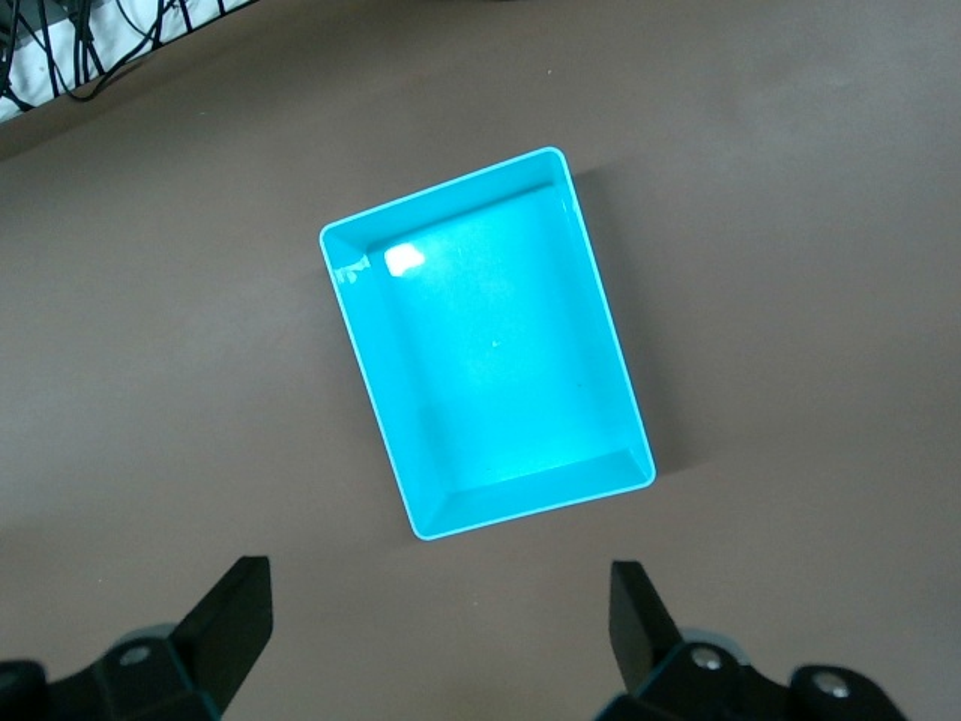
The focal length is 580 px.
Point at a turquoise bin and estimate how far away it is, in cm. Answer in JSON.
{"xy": [490, 338], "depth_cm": 62.7}
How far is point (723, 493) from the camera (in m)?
0.617
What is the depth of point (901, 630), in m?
0.607
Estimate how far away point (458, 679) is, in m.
0.685
